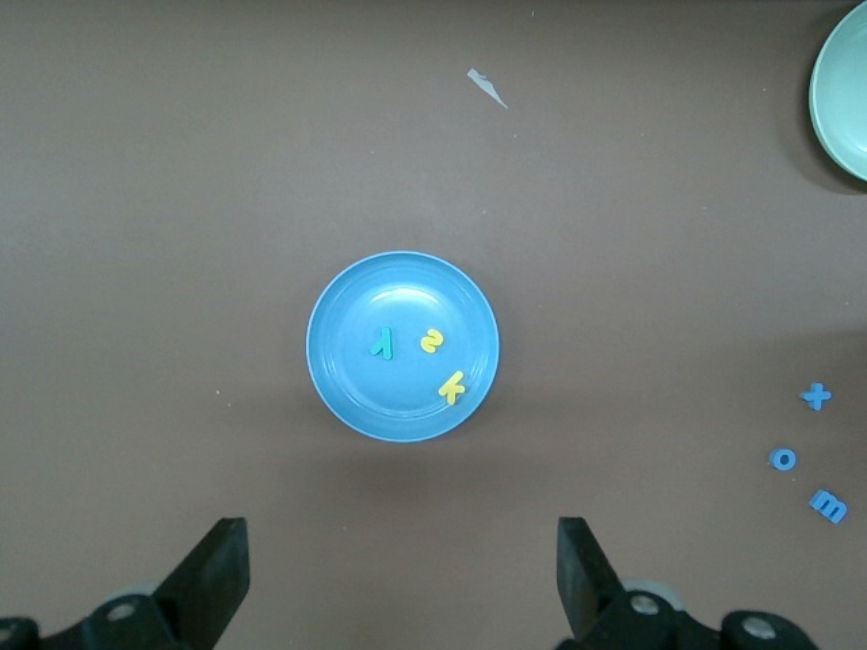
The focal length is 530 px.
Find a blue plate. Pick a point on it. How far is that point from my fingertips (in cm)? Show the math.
Where the fingertips would meet: at (404, 529), depth ≈ 16.4 cm
Blue plate: at (401, 331), depth ≈ 55.8 cm
Ahead = object depth - fingertip depth = 55.8 - 16.4 = 39.4 cm
Right of the fingertips ≈ -2.8 cm
Down from the fingertips ≈ -6.2 cm
Total distance = sqrt(ahead^2 + right^2 + down^2) = sqrt(39.4^2 + (-2.8)^2 + (-6.2)^2) = 40.0 cm
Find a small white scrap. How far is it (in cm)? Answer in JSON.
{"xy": [474, 73], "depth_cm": 54.5}
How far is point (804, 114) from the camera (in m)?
0.556
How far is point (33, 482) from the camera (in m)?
0.568
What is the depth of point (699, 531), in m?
0.590
